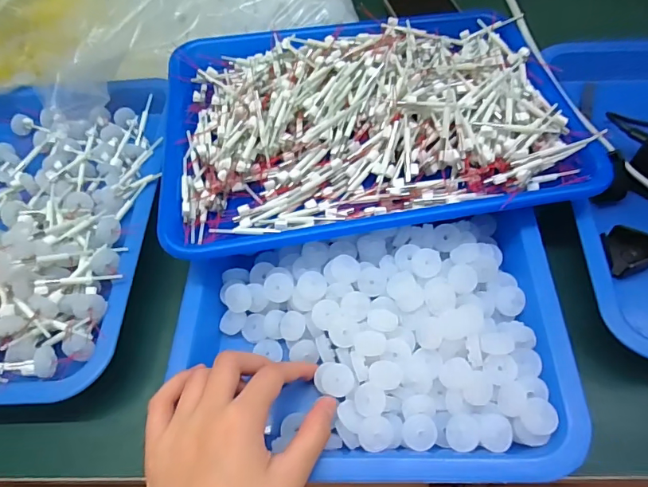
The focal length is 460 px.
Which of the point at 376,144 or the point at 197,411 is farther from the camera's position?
the point at 376,144

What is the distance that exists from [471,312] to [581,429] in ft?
0.302

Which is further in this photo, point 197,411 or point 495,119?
point 495,119

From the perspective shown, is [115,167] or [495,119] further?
[115,167]

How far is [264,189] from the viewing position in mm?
364

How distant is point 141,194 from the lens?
0.397 m

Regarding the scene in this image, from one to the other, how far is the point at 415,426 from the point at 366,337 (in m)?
0.062

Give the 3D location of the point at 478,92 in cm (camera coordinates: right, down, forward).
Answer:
(12.4, -12.1, 36.7)

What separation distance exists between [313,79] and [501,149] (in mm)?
165

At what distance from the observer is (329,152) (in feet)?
1.225

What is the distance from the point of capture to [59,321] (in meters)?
0.341

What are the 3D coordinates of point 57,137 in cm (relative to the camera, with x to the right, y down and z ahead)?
(-26.5, -10.5, 47.3)

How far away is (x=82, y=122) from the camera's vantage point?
1.570 feet

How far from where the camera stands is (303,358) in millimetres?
316

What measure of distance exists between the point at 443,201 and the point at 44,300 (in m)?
0.294

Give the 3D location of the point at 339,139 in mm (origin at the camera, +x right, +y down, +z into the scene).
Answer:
(13, -86, 380)

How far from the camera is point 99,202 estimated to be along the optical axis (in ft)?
1.336

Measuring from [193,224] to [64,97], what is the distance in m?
0.233

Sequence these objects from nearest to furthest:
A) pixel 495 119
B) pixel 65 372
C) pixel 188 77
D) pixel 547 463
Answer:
1. pixel 547 463
2. pixel 65 372
3. pixel 495 119
4. pixel 188 77

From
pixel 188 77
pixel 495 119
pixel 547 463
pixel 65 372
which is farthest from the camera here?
pixel 188 77

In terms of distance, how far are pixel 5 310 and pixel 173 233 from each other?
12.6 cm

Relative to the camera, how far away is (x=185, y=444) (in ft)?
0.826

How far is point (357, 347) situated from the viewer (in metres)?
0.300
